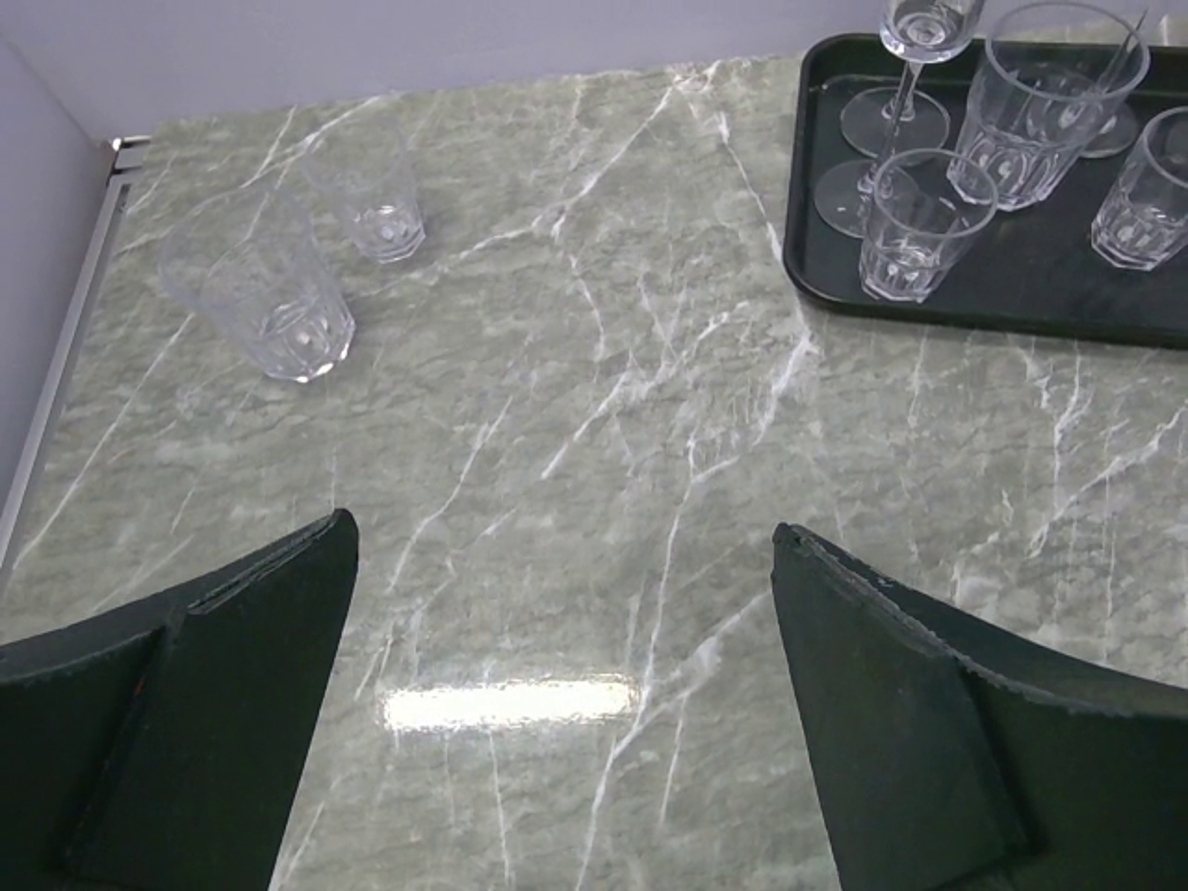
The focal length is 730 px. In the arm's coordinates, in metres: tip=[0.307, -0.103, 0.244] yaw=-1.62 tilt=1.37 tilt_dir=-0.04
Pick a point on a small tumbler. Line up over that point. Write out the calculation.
Small tumbler: pixel (1140, 223)
Spot straight below the gripper: (609, 708)
Gap right in the picture ~ 0.311 m
Gap up in the picture ~ 0.262 m
Picture right, in the arm's axes = (cos(yaw), sin(yaw)) = (cos(-1.62), sin(-1.62)) = (-0.049, -0.999)
Picture up, in the arm's axes = (-sin(yaw), cos(yaw)) = (0.999, -0.049)
Move = gap right * picture right + gap up * picture up = 0.311 * (-0.049, -0.999) + 0.262 * (0.999, -0.049) = (0.246, -0.324) m
Target = tip + move = (0.307, -0.103) + (0.246, -0.324) = (0.553, -0.427) m
Distance to move = sqrt(0.246**2 + (-0.324)**2) = 0.407 m
Lined up before the move (within 0.02 m)? 0.407 >= 0.02, so no
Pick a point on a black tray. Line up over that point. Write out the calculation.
Black tray: pixel (1033, 277)
Spot straight below the gripper: (609, 708)
Gap right in the picture ~ 0.260 m
Gap up in the picture ~ 0.248 m
Picture right, in the arm's axes = (cos(yaw), sin(yaw)) = (cos(-1.62), sin(-1.62)) = (-0.049, -0.999)
Picture up, in the arm's axes = (-sin(yaw), cos(yaw)) = (0.999, -0.049)
Move = gap right * picture right + gap up * picture up = 0.260 * (-0.049, -0.999) + 0.248 * (0.999, -0.049) = (0.235, -0.272) m
Target = tip + move = (0.307, -0.103) + (0.235, -0.272) = (0.542, -0.375) m
Distance to move = sqrt(0.235**2 + (-0.272)**2) = 0.359 m
Lined up before the move (within 0.02 m)? 0.359 >= 0.02, so no
